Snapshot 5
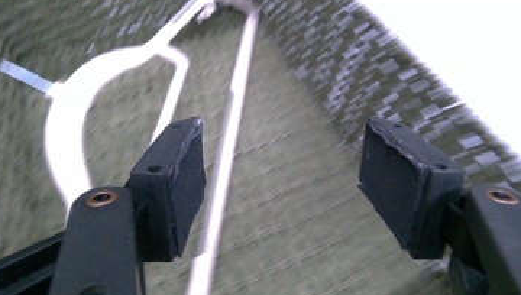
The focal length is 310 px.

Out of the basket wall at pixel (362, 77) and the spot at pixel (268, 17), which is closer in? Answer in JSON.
{"answer": "basket wall at pixel (362, 77)"}
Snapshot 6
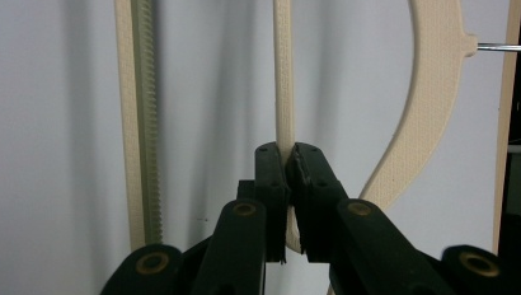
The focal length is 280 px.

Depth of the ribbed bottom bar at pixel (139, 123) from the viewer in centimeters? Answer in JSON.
{"answer_cm": 9.0}
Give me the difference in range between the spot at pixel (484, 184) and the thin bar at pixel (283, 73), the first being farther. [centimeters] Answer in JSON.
{"answer_cm": 23.1}
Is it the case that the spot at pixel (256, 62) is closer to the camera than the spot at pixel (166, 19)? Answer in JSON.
{"answer": false}
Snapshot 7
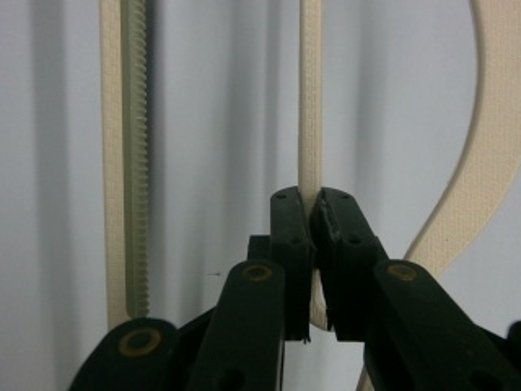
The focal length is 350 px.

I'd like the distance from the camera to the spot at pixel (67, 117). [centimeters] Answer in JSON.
{"answer_cm": 13.5}
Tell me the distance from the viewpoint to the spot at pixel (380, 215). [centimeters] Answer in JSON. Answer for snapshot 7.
{"answer_cm": 19.7}
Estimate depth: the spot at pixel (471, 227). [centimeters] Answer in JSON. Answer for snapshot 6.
{"answer_cm": 30.9}
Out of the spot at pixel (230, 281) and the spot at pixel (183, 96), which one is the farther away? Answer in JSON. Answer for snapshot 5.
{"answer": "spot at pixel (183, 96)"}
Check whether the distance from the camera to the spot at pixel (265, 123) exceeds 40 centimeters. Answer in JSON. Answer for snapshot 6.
{"answer": false}
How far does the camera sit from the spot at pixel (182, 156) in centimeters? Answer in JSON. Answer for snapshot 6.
{"answer_cm": 14.8}
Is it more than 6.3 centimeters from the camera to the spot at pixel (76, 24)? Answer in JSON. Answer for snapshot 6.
{"answer": true}
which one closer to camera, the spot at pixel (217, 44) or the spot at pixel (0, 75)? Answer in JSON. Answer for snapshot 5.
{"answer": "spot at pixel (0, 75)"}
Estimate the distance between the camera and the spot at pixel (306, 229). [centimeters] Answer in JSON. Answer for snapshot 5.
{"answer_cm": 23.8}
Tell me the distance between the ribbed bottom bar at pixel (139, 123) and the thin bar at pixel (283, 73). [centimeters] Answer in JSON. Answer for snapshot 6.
{"answer_cm": 5.0}
